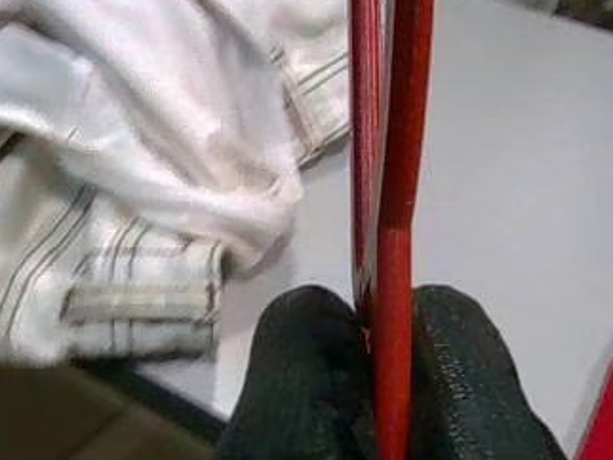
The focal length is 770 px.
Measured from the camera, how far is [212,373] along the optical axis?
261 mm

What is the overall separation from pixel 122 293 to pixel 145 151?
7.0 cm

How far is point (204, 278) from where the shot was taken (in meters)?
0.258

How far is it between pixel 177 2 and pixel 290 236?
0.114 meters

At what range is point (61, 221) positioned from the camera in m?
0.291

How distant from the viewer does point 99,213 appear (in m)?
0.286

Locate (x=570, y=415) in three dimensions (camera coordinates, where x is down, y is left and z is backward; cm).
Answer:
(6.8, -9.6, -27.5)

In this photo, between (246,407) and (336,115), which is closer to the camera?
(246,407)

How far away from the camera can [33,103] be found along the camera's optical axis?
11.78 inches

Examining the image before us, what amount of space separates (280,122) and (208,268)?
0.391 ft

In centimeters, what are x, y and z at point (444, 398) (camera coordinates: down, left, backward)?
(1.5, -1.2, -6.7)

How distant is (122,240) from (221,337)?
50 millimetres

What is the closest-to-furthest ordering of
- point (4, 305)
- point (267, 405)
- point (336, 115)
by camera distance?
1. point (267, 405)
2. point (4, 305)
3. point (336, 115)

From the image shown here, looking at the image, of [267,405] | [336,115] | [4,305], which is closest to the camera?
[267,405]

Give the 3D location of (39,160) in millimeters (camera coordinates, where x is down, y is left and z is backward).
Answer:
(-27, 107, -306)

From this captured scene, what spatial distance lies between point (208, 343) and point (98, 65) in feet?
0.408

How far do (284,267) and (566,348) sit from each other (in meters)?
0.121

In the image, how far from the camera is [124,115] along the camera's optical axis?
0.996ft

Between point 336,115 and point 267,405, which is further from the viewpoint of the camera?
point 336,115

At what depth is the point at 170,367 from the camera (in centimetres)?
26.0

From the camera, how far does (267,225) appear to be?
1.005ft

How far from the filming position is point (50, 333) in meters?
0.258

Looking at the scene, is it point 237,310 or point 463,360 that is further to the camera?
point 237,310
